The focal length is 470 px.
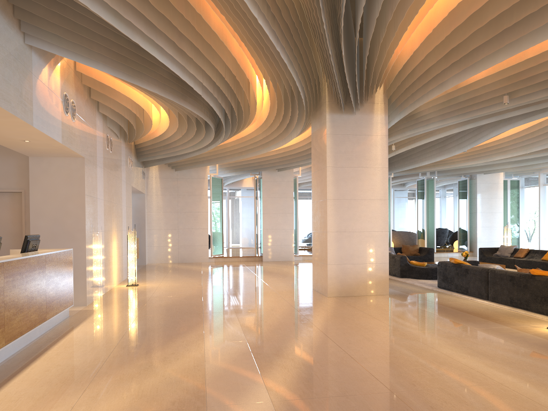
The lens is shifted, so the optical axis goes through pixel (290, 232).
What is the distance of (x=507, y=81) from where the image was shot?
319 inches

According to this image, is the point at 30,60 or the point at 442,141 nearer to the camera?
the point at 30,60

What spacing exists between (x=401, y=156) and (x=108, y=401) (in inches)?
605

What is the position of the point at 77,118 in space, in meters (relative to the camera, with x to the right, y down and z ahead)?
(-3.51, -1.89, 7.82)

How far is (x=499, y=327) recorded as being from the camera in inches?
249

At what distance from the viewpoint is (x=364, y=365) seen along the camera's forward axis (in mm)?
4655

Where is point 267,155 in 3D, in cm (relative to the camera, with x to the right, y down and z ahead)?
(-79, -271, 1661)

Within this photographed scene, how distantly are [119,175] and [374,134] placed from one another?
6.50m

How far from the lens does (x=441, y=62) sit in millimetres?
7063

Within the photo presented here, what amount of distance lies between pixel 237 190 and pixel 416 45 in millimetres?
19670

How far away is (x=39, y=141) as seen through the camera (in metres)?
6.68

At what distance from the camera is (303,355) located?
16.5 ft

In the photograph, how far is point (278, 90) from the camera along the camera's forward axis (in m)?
11.1

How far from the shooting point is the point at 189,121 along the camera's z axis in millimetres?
12457

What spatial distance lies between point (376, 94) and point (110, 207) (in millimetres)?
6242

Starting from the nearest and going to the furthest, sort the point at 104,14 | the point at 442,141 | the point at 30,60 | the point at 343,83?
the point at 104,14
the point at 30,60
the point at 343,83
the point at 442,141

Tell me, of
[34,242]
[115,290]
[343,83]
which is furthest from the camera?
[115,290]

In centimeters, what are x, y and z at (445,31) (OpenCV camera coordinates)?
(203, -263, 622)

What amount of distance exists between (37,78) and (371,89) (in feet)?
19.1

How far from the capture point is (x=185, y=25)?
590 centimetres

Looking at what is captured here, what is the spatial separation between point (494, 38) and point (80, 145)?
21.4 ft

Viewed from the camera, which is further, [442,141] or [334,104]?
[442,141]
